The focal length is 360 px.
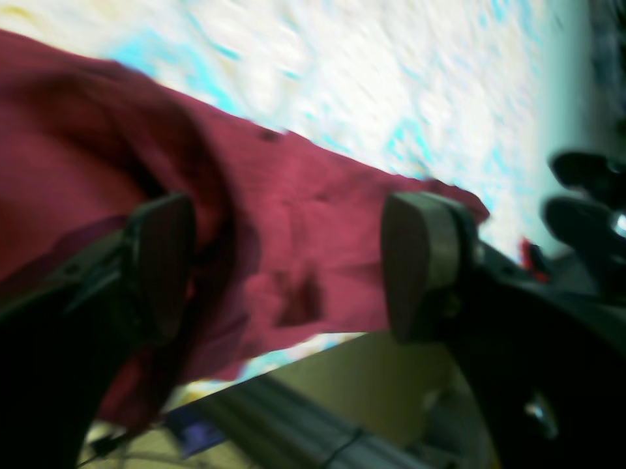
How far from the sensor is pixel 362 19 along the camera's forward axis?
29.1cm

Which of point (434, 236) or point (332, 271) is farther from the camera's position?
point (332, 271)

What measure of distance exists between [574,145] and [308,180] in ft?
3.172

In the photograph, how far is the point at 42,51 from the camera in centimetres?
13.5

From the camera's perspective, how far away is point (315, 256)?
235 millimetres

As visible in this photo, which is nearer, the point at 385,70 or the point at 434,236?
the point at 434,236

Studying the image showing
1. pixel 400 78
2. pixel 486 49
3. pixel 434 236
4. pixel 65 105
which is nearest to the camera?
pixel 434 236

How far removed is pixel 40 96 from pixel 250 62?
128 millimetres

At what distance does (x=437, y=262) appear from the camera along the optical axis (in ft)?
0.257

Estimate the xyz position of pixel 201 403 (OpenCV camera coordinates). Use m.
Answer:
(-0.129, 0.195, 0.400)

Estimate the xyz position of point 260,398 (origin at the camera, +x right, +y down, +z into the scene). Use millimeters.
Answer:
(-54, 167, 355)

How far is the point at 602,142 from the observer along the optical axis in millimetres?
1210

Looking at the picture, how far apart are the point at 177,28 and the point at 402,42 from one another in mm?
228

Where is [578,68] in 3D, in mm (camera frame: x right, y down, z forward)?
(643, -403, 880)

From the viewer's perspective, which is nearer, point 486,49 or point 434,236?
point 434,236

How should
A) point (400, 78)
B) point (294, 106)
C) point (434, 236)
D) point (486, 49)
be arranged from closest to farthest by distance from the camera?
point (434, 236) < point (294, 106) < point (400, 78) < point (486, 49)

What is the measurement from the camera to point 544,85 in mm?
682

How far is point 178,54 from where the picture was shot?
0.185 meters

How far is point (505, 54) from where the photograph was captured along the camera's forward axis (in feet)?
1.731

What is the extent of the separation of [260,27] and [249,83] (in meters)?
0.037

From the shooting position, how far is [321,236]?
0.774 ft

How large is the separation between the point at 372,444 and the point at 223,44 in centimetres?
31.2

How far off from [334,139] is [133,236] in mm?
221
